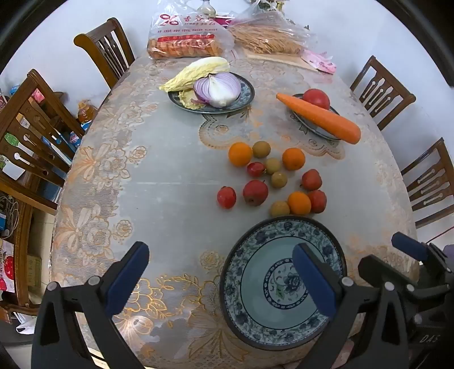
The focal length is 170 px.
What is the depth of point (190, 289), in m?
0.183
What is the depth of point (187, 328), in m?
0.162
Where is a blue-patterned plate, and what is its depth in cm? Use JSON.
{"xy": [268, 308], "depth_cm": 17.1}
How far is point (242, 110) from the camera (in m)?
0.309
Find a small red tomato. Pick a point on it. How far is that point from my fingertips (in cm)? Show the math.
Where the fingertips would meet: at (219, 239), depth ≈ 13.1 cm
Small red tomato: at (226, 195), depth ≈ 21.3 cm
Ahead = object depth − fingertip depth = 21.3 − 13.1 = 8.2 cm
Right of the fingertips ≈ 0.8 cm
Down from the fingertips ≈ -3.3 cm
Total distance = √(ahead² + right² + down²) = √(8.2² + 0.8² + (-3.3)²) = 8.9 cm
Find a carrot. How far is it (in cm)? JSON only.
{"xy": [333, 123], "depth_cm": 25.1}
